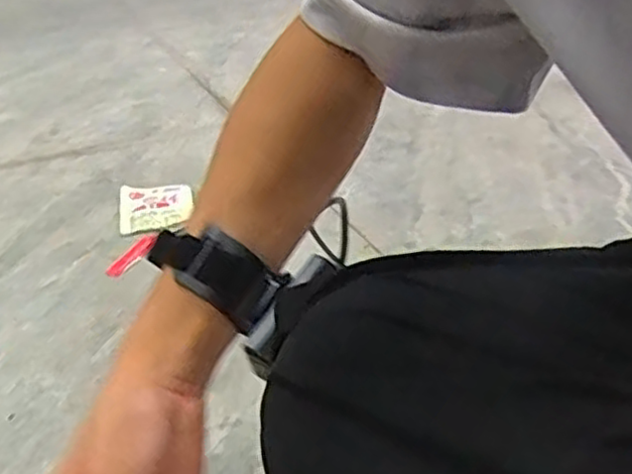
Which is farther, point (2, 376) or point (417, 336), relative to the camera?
point (2, 376)

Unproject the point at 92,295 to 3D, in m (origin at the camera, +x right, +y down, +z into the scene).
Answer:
(-0.221, 0.058, 0.703)

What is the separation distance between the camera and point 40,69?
58.28 inches

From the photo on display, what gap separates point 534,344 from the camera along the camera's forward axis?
0.280 meters

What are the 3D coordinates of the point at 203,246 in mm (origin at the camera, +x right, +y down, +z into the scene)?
(-60, 5, 376)

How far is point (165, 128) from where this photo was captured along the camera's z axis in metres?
1.084

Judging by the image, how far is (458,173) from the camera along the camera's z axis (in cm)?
93.0

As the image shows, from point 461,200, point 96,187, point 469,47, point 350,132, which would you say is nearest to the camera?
point 469,47

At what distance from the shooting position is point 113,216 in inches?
33.48

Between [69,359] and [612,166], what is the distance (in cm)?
70.9

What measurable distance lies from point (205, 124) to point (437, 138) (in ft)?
1.168

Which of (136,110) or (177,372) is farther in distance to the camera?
(136,110)

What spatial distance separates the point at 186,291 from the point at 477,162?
64.5 cm

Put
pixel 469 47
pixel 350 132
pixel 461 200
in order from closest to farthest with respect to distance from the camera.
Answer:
pixel 469 47 < pixel 350 132 < pixel 461 200

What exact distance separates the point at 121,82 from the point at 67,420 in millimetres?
913

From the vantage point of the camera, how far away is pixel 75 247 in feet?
2.572

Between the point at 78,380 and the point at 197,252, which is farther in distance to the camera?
the point at 78,380

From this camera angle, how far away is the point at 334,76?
0.405 m

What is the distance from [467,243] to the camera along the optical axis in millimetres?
751

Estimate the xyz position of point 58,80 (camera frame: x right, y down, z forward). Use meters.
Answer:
(-0.515, -0.314, 1.418)

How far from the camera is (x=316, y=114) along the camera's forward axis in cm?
40.3

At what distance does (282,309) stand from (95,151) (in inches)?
30.11

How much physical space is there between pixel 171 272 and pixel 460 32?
19.1 centimetres
